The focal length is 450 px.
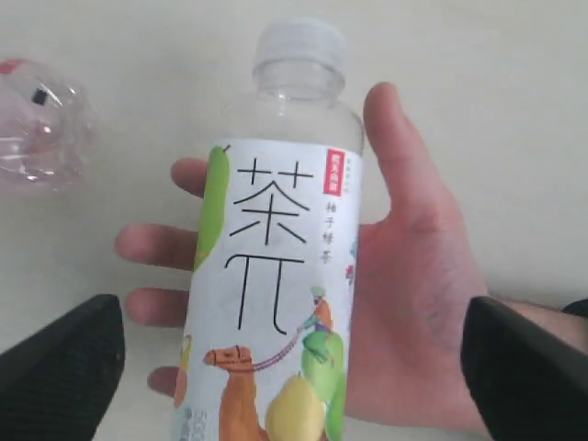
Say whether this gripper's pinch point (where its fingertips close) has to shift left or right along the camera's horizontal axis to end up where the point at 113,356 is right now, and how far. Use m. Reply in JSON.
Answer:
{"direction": "left", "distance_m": 0.044}

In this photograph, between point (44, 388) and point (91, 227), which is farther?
point (91, 227)

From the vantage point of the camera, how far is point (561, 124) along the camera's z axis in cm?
26.2

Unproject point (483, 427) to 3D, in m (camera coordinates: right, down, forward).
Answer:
(0.069, 0.081, 0.164)

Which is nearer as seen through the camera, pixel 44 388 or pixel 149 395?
pixel 44 388

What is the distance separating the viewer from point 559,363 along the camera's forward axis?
8.4 centimetres

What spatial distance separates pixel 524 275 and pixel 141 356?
21.3 cm

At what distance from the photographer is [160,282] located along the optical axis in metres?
0.248

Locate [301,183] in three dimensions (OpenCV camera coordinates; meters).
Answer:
(0.003, -0.005, 0.126)

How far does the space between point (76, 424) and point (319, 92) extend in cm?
10.9

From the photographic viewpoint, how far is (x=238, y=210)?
0.409 feet

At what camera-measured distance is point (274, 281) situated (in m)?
0.121

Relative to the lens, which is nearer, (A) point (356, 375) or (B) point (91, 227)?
(A) point (356, 375)

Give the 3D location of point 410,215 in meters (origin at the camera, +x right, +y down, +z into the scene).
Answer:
(0.044, 0.005, 0.170)

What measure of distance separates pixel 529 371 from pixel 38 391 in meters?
0.093

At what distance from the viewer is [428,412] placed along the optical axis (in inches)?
6.51

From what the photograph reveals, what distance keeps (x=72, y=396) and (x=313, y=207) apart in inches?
2.81

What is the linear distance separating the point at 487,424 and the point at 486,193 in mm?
172

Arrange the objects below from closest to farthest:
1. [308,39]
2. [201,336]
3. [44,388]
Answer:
[44,388]
[201,336]
[308,39]

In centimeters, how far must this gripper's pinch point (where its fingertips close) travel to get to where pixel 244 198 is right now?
3.6

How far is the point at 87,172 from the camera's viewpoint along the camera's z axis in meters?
0.252

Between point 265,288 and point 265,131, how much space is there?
0.044m

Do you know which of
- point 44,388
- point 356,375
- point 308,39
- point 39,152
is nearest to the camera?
point 44,388

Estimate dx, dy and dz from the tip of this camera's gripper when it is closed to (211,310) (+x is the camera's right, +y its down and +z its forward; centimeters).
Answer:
(-2.1, -0.3, 0.1)

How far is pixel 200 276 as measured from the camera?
12.6 cm

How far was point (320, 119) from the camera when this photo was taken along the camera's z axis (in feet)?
0.448

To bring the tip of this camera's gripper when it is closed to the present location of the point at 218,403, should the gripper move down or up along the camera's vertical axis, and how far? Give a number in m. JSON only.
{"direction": "down", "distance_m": 0.019}
